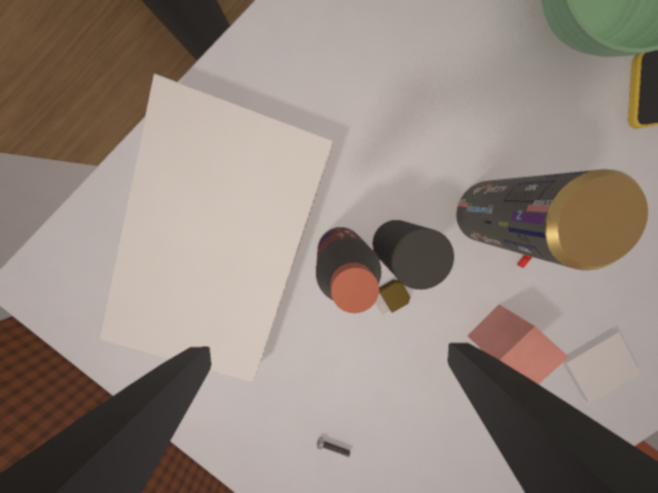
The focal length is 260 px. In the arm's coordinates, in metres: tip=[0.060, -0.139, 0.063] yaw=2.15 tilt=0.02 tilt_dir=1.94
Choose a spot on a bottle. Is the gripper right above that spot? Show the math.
Bottle: at (351, 276)
Where the gripper would land: (326, 291)
Error right in the picture ≈ 0.015 m
Error up in the picture ≈ 0.020 m
Picture right, in the arm's axes = (cos(yaw), sin(yaw)) = (cos(2.15), sin(2.15)) = (-0.547, 0.837)
Picture up, in the arm's axes = (-sin(yaw), cos(yaw)) = (-0.837, -0.547)
Move = error right * picture right + error up * picture up = 0.015 * (-0.547, 0.837) + 0.020 * (-0.837, -0.547) = (-0.025, 0.002) m
Goal = tip + move = (0.060, -0.139) + (-0.025, 0.002) = (0.035, -0.137) m
Distance to move = sqrt((-0.025)^2 + 0.002^2) = 0.025 m
Lined up (within 0.02 m)? 0.025 >= 0.02, so no
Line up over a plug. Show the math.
Plug: at (392, 297)
Where the gripper would land: (326, 291)
Error right in the picture ≈ 0.074 m
Error up in the picture ≈ -0.042 m
Picture right, in the arm's axes = (cos(yaw), sin(yaw)) = (cos(2.15), sin(2.15)) = (-0.547, 0.837)
Picture up, in the arm's axes = (-sin(yaw), cos(yaw)) = (-0.837, -0.547)
Move = error right * picture right + error up * picture up = 0.074 * (-0.547, 0.837) + (-0.042) * (-0.837, -0.547) = (-0.005, 0.085) m
Goal = tip + move = (0.060, -0.139) + (-0.005, 0.085) = (0.055, -0.054) m
Distance to move = sqrt((-0.005)^2 + 0.085^2) = 0.085 m
Already lined up (within 0.02 m)? 0.085 >= 0.02, so no
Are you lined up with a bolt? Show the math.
Bolt: at (332, 447)
Where the gripper would land: (326, 291)
Error right in the picture ≈ 0.005 m
Error up in the picture ≈ -0.242 m
Picture right, in the arm's axes = (cos(yaw), sin(yaw)) = (cos(2.15), sin(2.15)) = (-0.547, 0.837)
Picture up, in the arm's axes = (-sin(yaw), cos(yaw)) = (-0.837, -0.547)
Move = error right * picture right + error up * picture up = 0.005 * (-0.547, 0.837) + (-0.242) * (-0.837, -0.547) = (0.200, 0.137) m
Goal = tip + move = (0.060, -0.139) + (0.200, 0.137) = (0.260, -0.002) m
Distance to move = sqrt(0.200^2 + 0.137^2) = 0.242 m
Lined up (within 0.02 m)? 0.242 >= 0.02, so no
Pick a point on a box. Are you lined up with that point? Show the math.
Box: at (210, 228)
Where the gripper would land: (326, 291)
Error right in the picture ≈ -0.107 m
Error up in the picture ≈ 0.041 m
Picture right, in the arm's axes = (cos(yaw), sin(yaw)) = (cos(2.15), sin(2.15)) = (-0.547, 0.837)
Picture up, in the arm's axes = (-sin(yaw), cos(yaw)) = (-0.837, -0.547)
Move = error right * picture right + error up * picture up = -0.107 * (-0.547, 0.837) + 0.041 * (-0.837, -0.547) = (0.024, -0.112) m
Goal = tip + move = (0.060, -0.139) + (0.024, -0.112) = (0.084, -0.251) m
Distance to move = sqrt(0.024^2 + (-0.112)^2) = 0.115 m
Lined up (within 0.02 m)? 0.115 >= 0.02, so no
